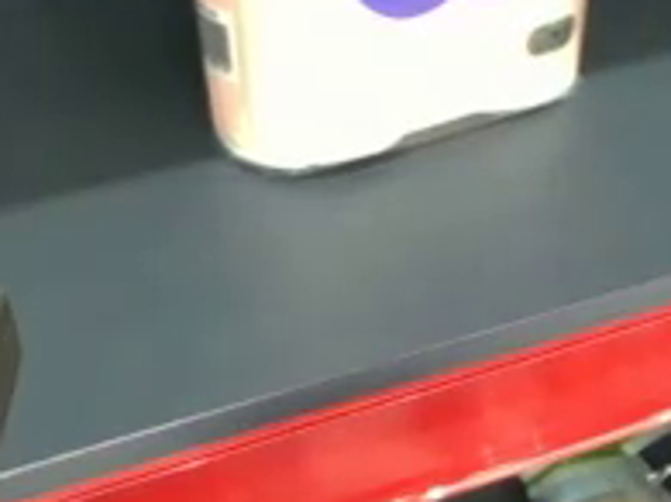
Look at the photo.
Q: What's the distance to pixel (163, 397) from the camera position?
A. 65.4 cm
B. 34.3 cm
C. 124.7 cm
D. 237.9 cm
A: B
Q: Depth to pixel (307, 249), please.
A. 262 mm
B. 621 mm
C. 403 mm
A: C
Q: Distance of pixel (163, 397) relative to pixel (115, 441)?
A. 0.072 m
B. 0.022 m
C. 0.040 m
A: B
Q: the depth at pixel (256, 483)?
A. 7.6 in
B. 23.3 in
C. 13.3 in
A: C
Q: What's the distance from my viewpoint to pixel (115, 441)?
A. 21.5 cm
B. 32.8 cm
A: B
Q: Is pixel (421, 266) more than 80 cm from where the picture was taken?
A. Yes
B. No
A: B
